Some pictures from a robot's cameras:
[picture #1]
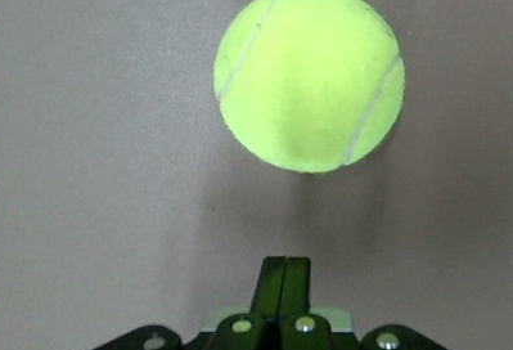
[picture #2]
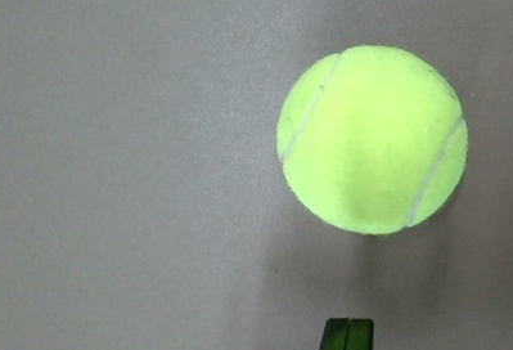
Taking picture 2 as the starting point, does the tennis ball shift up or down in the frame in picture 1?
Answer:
up
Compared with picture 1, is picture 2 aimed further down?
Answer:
no
